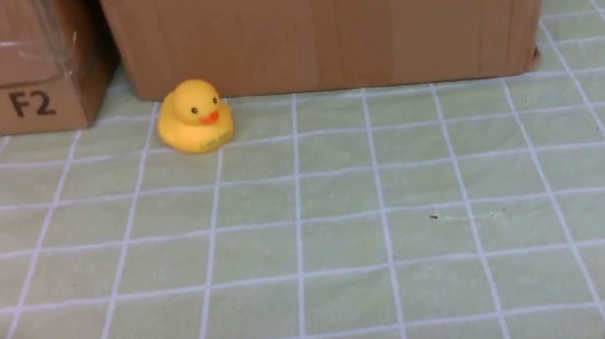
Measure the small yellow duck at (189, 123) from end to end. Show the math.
Actual size ≈ 4.5 cm
Opposite edges: (166, 143), (221, 99)
Size in pixels = √((221 − 166)² + (143 − 99)²) = 70 px
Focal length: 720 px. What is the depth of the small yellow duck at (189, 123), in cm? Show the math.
Depth = focal length × actual size ÷ size in pixels = 720 × 4.5 ÷ 70 = 46.3 cm
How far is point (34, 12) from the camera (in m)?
0.424
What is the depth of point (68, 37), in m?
0.446
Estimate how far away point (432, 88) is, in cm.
49.9
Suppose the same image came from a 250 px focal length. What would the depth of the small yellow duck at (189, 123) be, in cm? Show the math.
Depth = focal length × actual size ÷ size in pixels = 250 × 4.5 ÷ 70 = 16.1 cm
